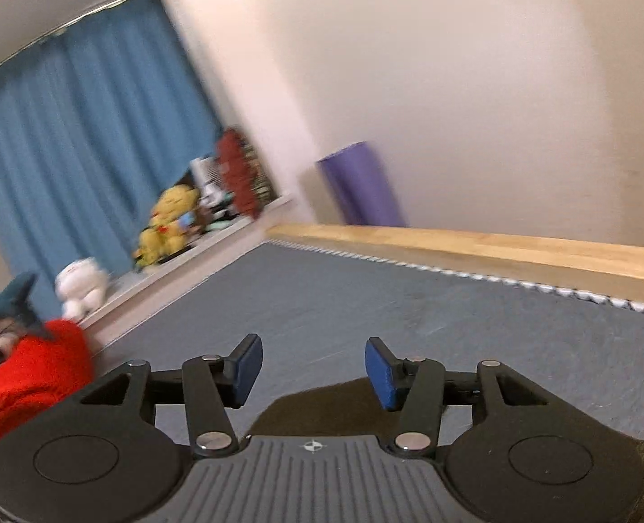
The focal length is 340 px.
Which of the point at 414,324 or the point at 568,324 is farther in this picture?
the point at 414,324

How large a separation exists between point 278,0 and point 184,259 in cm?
113.7

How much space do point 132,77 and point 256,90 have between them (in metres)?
1.021

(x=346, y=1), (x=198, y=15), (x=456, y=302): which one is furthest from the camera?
(x=198, y=15)

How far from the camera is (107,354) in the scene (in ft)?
3.545

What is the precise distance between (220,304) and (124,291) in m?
0.534

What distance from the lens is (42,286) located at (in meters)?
1.505

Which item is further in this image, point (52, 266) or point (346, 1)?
point (52, 266)

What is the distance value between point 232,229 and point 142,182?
0.827m

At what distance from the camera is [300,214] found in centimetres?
150.6

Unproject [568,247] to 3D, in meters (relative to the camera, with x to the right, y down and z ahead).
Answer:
(0.398, -0.025, 0.434)

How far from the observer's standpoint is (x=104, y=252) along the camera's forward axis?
168.2cm

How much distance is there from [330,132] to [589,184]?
1.000 metres

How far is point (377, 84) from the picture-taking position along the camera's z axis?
0.976 metres

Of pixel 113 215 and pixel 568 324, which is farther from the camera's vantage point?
pixel 113 215

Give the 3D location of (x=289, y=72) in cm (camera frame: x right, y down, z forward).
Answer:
(-13.6, -81.1, 127.5)

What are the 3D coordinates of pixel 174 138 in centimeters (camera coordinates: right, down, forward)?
(-89.0, -75.1, 179.8)

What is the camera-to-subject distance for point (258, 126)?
4.406ft

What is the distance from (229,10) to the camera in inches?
46.48

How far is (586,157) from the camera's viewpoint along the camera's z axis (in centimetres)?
57.2

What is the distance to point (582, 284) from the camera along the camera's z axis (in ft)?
1.191

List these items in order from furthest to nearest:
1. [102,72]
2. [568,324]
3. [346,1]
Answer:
[102,72] → [346,1] → [568,324]

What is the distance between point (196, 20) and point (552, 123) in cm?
141.8
